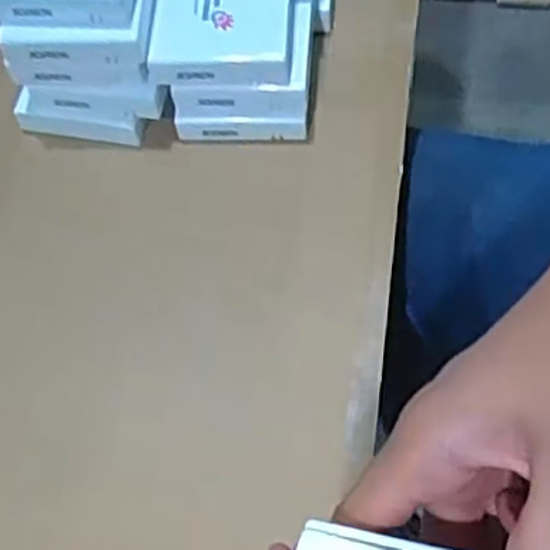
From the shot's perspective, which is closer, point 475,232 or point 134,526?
point 134,526

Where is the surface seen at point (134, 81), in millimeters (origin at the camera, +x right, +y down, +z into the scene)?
(-87, -119, 502)

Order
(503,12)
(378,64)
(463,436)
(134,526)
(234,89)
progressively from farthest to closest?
(503,12), (378,64), (234,89), (134,526), (463,436)

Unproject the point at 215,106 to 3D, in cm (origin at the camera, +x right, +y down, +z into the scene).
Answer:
(-3.8, -10.7, 51.8)

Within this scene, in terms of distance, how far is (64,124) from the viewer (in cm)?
53.7

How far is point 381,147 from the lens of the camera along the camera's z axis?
55.0 centimetres

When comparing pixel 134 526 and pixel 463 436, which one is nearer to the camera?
pixel 463 436

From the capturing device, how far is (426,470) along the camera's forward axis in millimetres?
235

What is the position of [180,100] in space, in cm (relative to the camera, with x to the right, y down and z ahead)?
(-6.0, -11.1, 51.7)

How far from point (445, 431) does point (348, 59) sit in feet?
1.288

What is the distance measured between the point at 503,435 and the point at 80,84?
0.377m

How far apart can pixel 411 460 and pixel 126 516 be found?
269 mm

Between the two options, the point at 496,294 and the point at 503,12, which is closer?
the point at 496,294

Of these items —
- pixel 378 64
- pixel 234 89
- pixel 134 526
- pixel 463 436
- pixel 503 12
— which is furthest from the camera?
pixel 503 12

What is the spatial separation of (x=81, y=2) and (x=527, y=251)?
31.2 centimetres

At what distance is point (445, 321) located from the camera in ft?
1.830

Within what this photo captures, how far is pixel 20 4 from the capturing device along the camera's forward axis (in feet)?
1.543

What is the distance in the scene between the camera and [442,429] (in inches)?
9.03

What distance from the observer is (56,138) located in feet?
1.801

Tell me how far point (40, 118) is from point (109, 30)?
94mm

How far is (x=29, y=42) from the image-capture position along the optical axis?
18.96 inches

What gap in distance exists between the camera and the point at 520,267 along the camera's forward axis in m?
0.524
